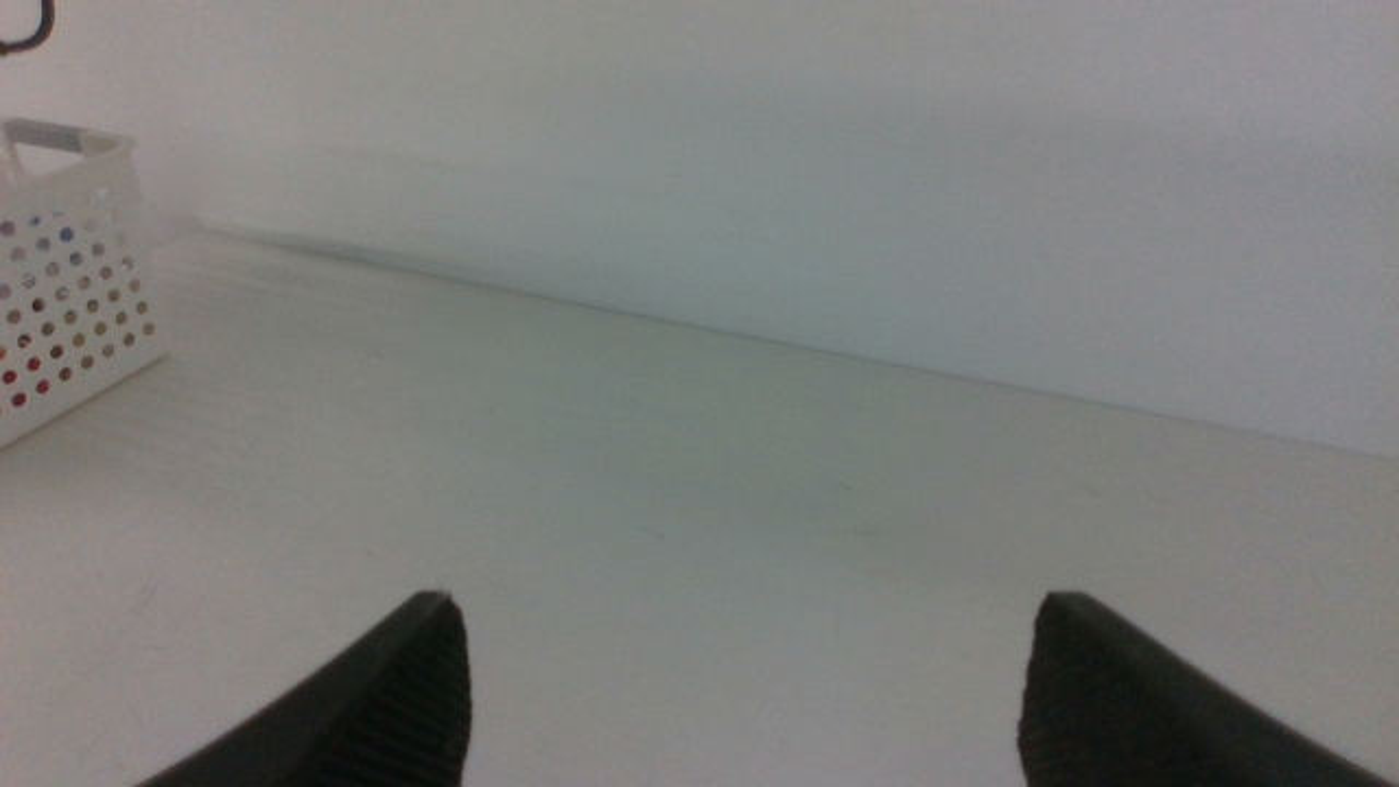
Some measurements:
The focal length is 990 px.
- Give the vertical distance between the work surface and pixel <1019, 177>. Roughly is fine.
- roughly 13 cm
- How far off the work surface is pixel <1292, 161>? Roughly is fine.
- roughly 16 cm
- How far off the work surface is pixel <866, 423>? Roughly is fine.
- roughly 0 cm
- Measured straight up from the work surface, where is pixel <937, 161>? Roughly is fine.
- roughly 13 cm
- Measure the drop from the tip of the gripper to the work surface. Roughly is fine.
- roughly 25 cm
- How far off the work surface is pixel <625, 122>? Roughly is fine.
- roughly 14 cm
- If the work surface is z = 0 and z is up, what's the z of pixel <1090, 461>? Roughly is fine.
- roughly 0 cm
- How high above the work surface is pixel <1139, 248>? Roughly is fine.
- roughly 10 cm
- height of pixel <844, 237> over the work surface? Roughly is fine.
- roughly 8 cm
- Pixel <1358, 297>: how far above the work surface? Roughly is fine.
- roughly 9 cm
